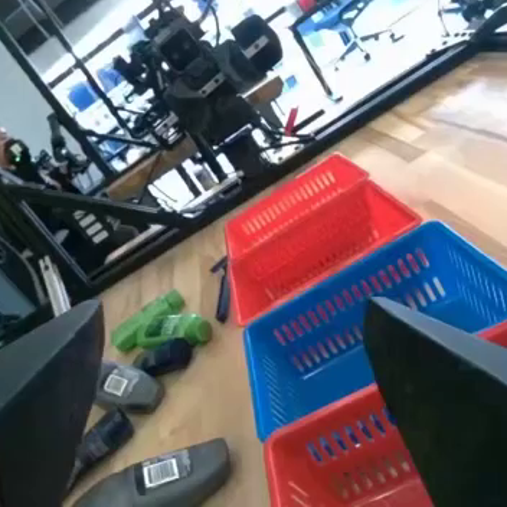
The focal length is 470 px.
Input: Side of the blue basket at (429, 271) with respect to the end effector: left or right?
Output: right
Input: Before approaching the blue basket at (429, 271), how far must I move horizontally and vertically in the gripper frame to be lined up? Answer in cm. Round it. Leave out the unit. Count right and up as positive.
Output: (15, -7)
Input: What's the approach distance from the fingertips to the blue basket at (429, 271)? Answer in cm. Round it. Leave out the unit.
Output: 20
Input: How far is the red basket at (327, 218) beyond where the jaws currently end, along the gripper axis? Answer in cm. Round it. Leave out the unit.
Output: 32
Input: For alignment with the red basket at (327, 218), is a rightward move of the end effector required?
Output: Yes
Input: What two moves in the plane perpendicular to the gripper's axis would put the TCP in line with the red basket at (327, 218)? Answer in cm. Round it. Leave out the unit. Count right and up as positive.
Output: (11, -7)
